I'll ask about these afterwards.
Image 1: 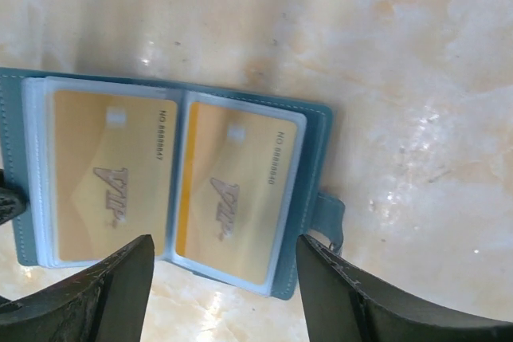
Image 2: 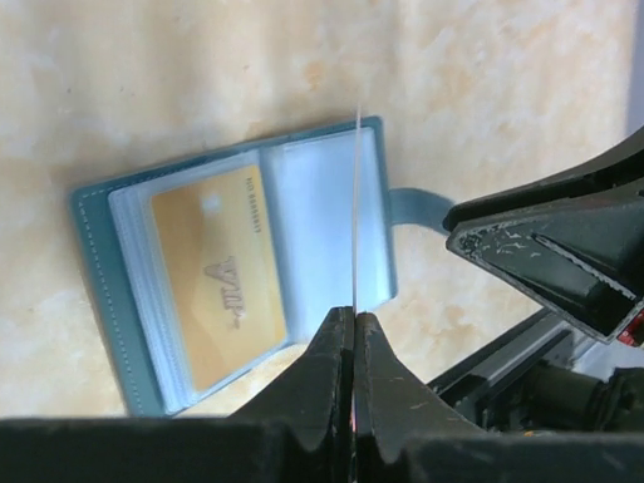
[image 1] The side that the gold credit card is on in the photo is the left.
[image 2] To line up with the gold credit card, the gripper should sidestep left.
